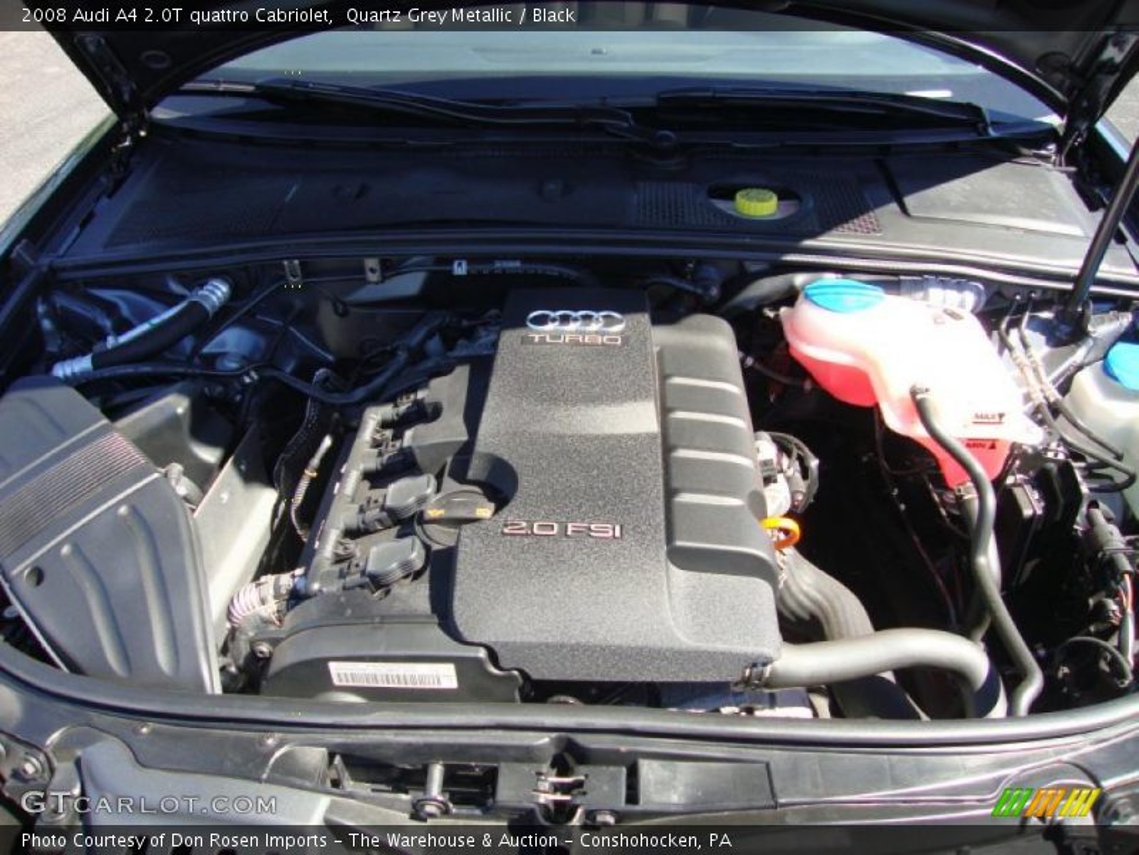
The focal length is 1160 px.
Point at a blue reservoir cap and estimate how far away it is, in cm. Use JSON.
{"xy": [843, 295], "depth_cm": 146.6}
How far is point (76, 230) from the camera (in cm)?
166.2
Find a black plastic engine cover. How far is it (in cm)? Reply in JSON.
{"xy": [618, 503], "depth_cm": 124.2}
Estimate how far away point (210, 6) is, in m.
1.508
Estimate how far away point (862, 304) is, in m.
1.455
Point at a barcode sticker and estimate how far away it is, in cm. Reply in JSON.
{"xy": [393, 674], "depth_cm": 119.9}
